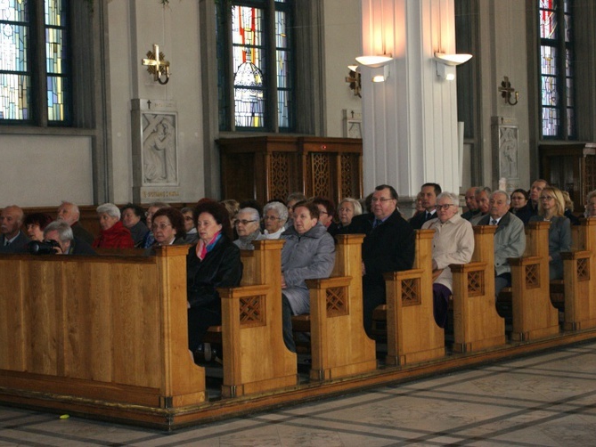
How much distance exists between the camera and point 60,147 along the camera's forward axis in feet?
42.8

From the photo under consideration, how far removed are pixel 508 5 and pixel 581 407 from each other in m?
13.2

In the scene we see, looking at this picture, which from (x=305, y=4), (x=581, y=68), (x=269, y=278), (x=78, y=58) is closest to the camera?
(x=269, y=278)

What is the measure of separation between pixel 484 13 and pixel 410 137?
797 centimetres

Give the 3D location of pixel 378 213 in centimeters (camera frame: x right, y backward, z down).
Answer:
(57, -743, -7)

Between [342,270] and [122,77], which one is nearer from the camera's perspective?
[342,270]

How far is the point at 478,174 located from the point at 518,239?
963 centimetres

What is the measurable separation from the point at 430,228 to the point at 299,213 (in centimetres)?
142

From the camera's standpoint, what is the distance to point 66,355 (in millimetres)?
6071

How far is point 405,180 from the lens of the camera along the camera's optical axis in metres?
10.5

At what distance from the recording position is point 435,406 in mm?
6085

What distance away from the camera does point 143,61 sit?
44.2 ft

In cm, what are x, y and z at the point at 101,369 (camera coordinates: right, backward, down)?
(-112, -591, 83)

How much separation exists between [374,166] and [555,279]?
2550mm

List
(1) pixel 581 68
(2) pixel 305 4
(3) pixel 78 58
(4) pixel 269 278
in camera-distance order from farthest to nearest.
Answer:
(1) pixel 581 68 > (2) pixel 305 4 > (3) pixel 78 58 > (4) pixel 269 278

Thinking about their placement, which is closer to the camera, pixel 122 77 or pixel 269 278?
pixel 269 278

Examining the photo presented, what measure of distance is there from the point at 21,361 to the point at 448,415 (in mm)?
2576

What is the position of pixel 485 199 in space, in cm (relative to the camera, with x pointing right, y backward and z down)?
(170, -943, -21)

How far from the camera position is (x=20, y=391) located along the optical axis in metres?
6.29

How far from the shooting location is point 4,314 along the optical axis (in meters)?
6.40

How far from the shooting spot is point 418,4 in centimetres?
1026

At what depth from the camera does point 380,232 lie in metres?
7.33

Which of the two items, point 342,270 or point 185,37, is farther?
point 185,37
